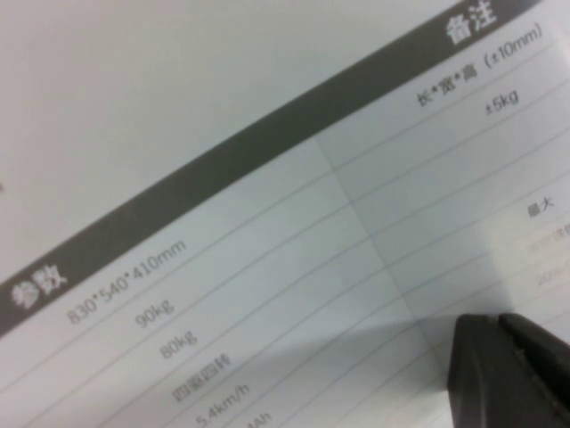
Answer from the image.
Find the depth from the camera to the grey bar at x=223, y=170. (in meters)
0.103
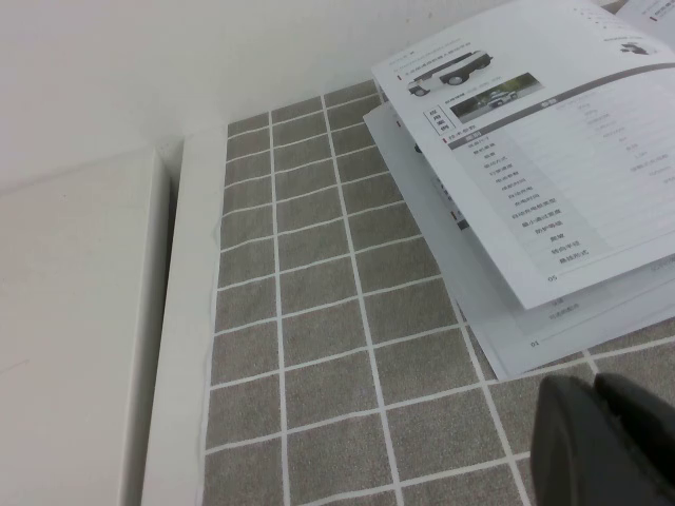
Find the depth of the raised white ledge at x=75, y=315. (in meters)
0.438
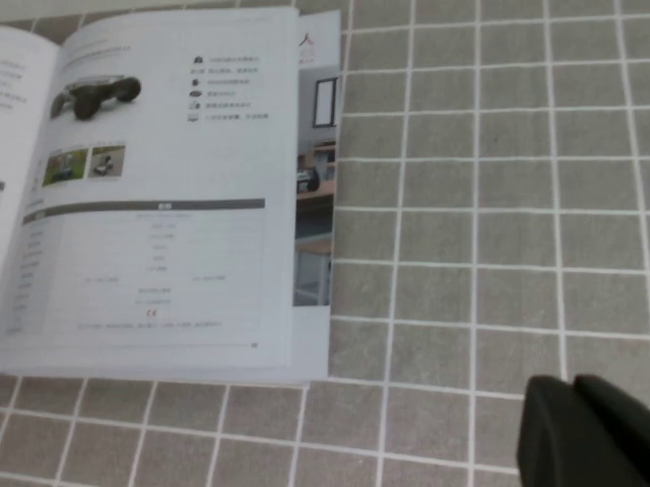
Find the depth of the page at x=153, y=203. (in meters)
0.420
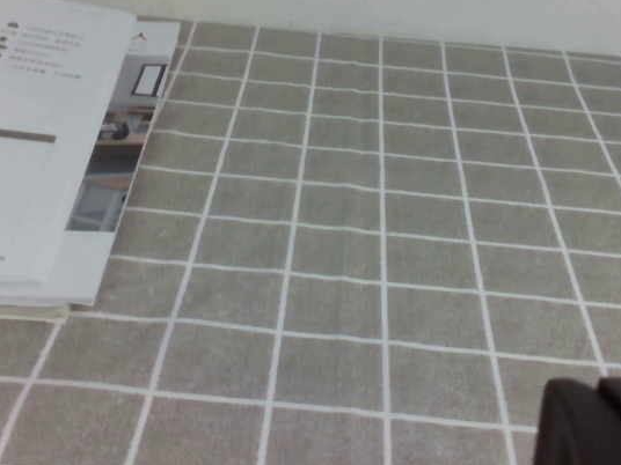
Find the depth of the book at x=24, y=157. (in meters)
0.376
